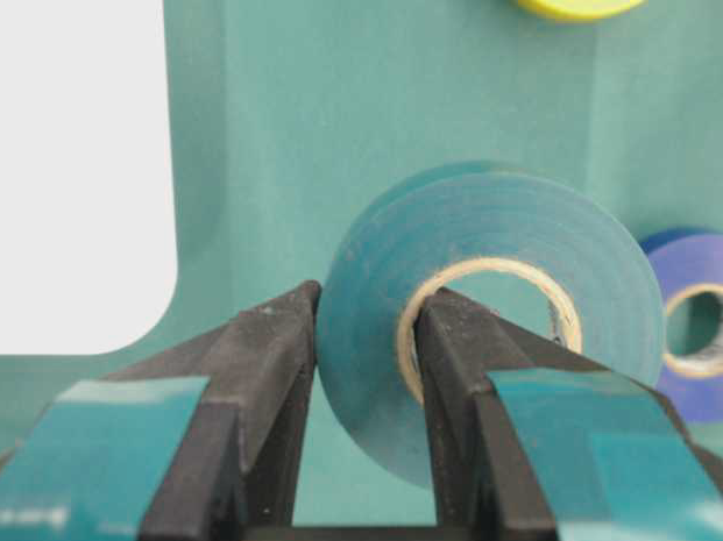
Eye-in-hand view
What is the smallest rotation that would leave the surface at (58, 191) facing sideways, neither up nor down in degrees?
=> 90
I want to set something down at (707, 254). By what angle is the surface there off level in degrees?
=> 2
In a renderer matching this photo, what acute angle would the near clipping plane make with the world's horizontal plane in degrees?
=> 12
